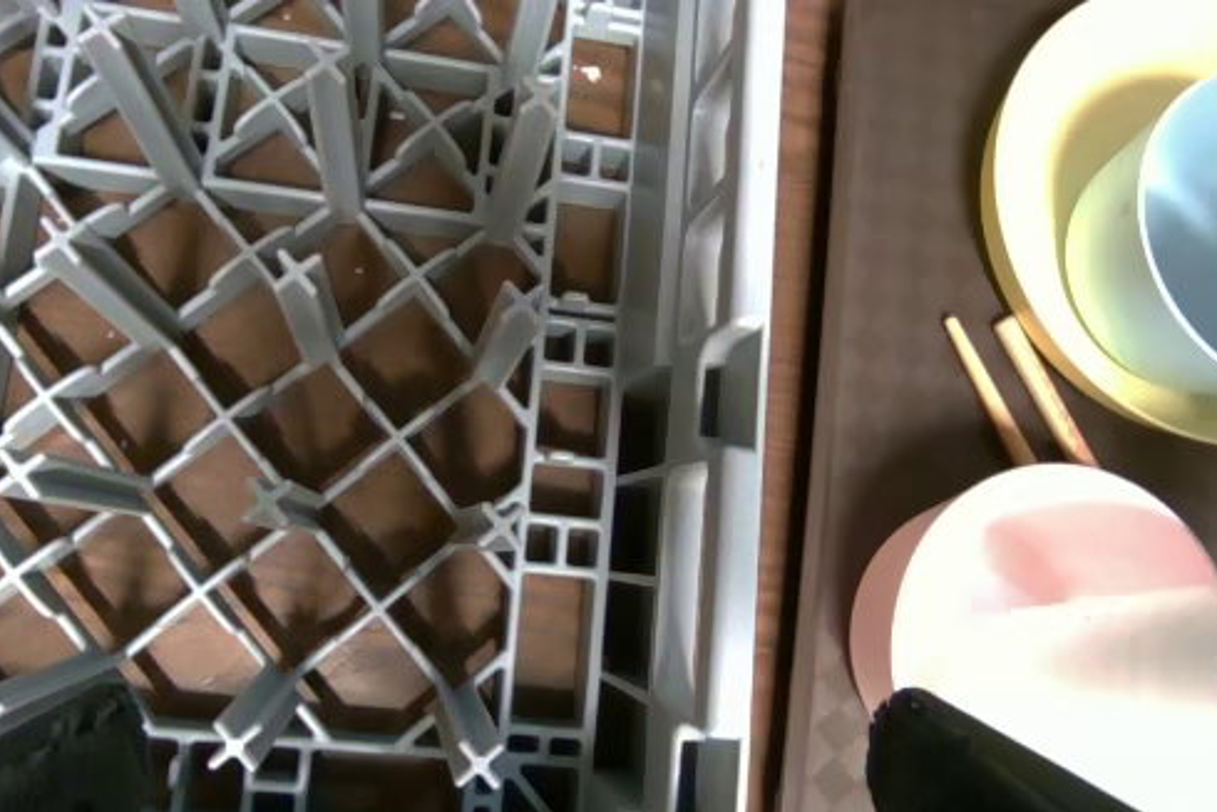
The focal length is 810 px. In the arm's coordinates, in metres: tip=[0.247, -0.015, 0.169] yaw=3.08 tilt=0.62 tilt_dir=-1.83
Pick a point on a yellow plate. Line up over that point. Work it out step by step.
Yellow plate: pixel (1126, 50)
Where the gripper would land: (422, 627)
Offset right in the image ≈ 0.273 m
Offset up in the image ≈ 0.224 m
Image right, in the arm's axes = (cos(yaw), sin(yaw)) = (cos(3.08), sin(3.08)) = (-0.998, 0.062)
Image up, in the arm's axes = (-sin(yaw), cos(yaw)) = (-0.062, -0.998)
Move = offset right × image right + offset up × image up = 0.273 × (-0.998, 0.062) + 0.224 × (-0.062, -0.998) = (-0.286, -0.207) m
Target = tip + move = (0.247, -0.015) + (-0.286, -0.207) = (-0.039, -0.222) m
Length of the move = √((-0.286)² + (-0.207)²) = 0.353 m
Lined up before moving (within 0.02 m)? 0.353 ≥ 0.02, so no
